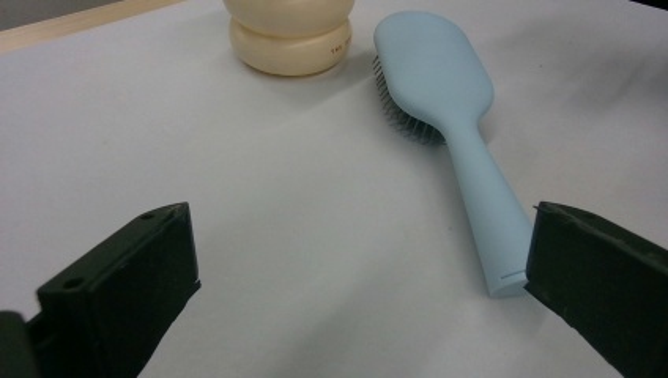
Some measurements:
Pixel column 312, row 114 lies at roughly 25.2 cm from the camera.
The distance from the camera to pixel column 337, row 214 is 19.6 cm.
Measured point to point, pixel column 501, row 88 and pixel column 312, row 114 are 16.5 cm apart.
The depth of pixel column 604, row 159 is 23.9 cm.
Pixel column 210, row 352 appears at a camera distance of 14.6 cm.
